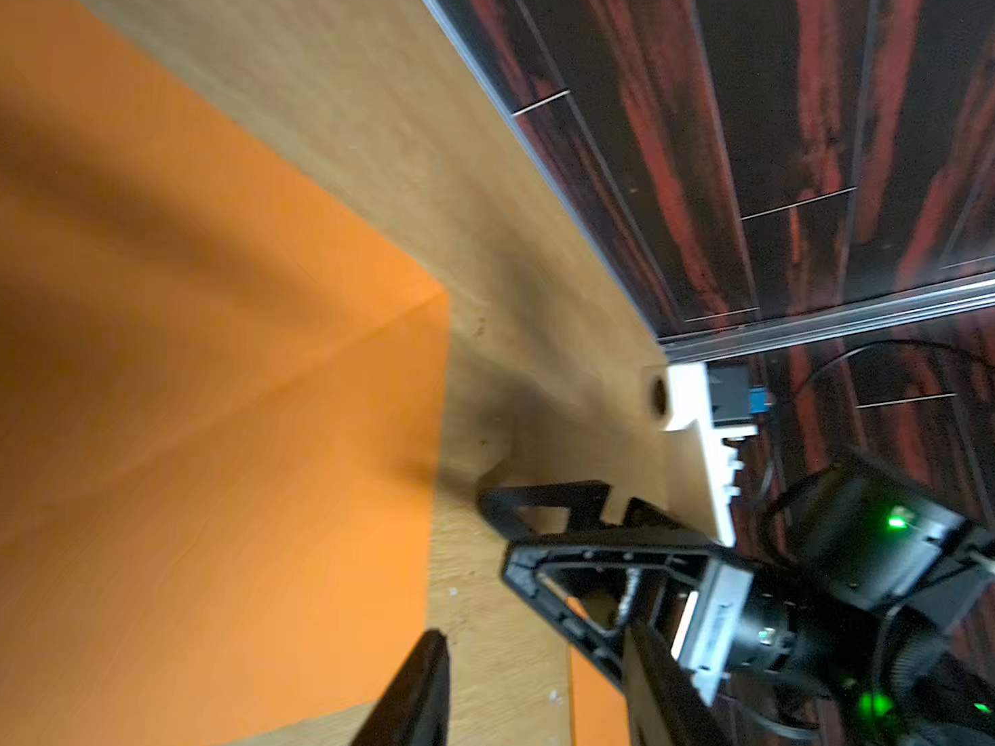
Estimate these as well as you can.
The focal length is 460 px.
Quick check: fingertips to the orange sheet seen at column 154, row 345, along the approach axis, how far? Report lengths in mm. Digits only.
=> 65
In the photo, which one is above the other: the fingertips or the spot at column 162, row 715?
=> the fingertips
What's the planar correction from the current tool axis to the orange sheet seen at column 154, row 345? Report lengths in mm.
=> left 112, up 38
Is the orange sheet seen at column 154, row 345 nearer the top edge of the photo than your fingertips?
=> yes
